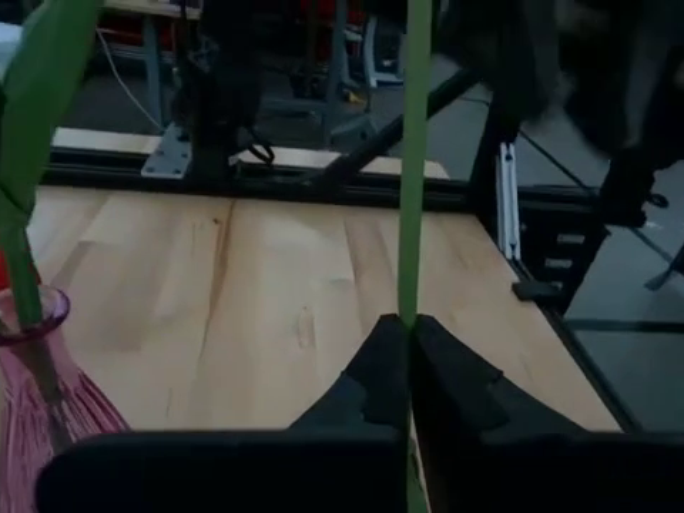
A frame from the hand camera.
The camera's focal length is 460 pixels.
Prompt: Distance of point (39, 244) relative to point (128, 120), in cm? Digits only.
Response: 265.2

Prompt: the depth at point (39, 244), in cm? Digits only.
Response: 47.2

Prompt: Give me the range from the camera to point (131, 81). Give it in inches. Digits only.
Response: 122.9

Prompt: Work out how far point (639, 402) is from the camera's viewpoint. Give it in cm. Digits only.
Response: 152.4

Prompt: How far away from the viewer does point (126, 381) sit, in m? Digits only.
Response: 0.347

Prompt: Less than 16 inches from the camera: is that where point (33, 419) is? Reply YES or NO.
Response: YES

